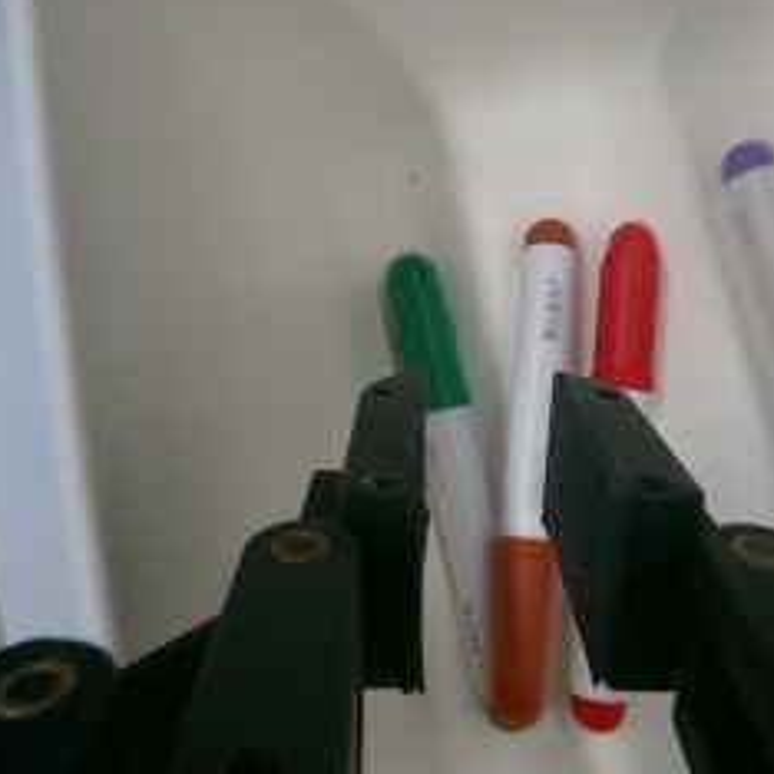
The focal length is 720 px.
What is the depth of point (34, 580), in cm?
23.5
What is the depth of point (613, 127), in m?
0.212
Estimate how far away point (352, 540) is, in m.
0.068
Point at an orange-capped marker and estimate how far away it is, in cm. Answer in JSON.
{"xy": [547, 339], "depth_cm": 20.1}
